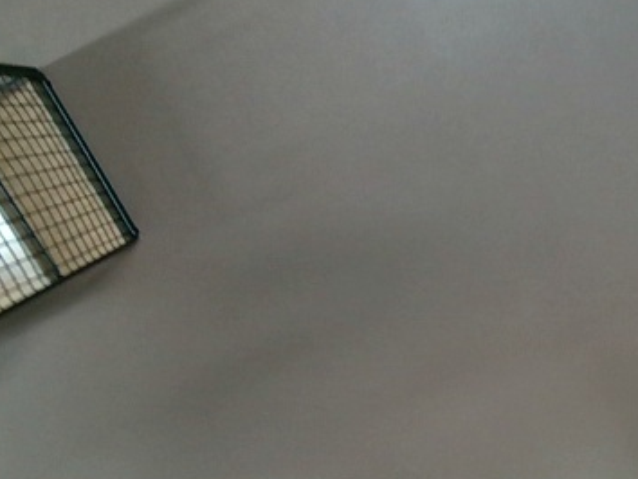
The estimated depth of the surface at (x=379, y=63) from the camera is fifty-eight centimetres.
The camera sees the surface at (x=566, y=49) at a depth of fifty-six centimetres.
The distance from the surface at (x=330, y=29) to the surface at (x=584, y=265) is thirty centimetres.
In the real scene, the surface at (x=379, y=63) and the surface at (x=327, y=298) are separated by twenty-one centimetres, point to point.
